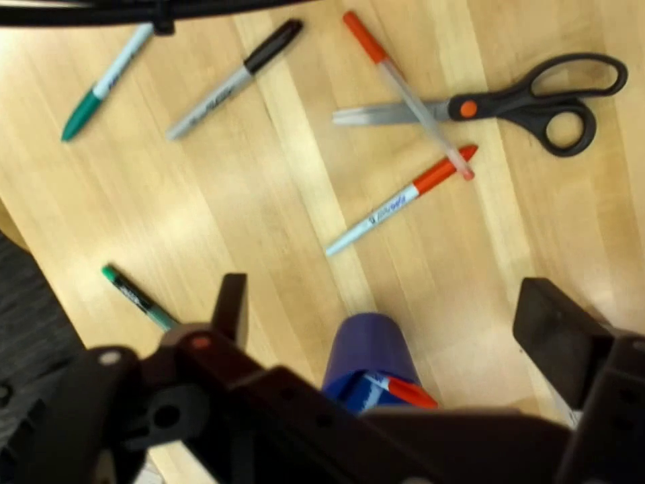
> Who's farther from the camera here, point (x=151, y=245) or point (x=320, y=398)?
point (x=151, y=245)
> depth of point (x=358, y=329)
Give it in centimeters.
around 40.4 cm
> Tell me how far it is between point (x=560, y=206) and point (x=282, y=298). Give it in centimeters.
around 24.1 cm
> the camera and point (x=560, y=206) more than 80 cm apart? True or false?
false
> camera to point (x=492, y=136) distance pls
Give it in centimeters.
around 38.4 cm
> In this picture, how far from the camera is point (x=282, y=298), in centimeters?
around 44.6 cm
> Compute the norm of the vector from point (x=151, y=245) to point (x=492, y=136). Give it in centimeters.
around 29.9 cm
